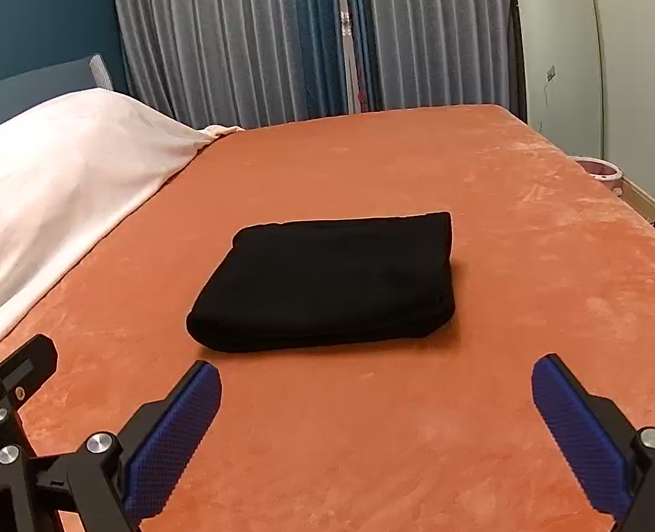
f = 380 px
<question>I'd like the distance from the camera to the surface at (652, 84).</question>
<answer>43.6 inches.</answer>
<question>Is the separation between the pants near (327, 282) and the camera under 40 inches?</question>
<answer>Yes.</answer>
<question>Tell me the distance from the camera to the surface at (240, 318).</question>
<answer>17.0 inches.</answer>
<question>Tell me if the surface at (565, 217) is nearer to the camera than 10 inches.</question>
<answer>No.</answer>
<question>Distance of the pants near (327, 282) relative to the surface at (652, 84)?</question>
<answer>69.9 inches.</answer>
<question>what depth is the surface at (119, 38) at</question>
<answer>76.3 inches.</answer>
